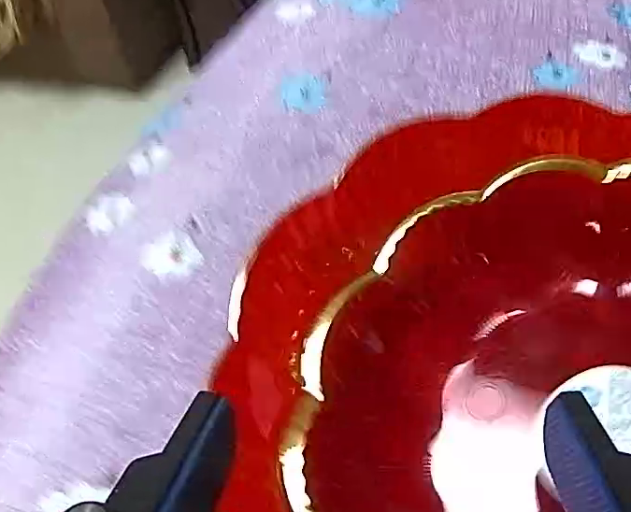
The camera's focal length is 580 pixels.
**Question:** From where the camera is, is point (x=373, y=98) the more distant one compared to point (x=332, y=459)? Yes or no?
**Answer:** Yes

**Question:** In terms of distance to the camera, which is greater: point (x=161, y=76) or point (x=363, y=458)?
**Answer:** The more distant is point (x=161, y=76).

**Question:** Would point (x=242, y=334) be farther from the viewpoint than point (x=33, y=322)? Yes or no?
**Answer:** No

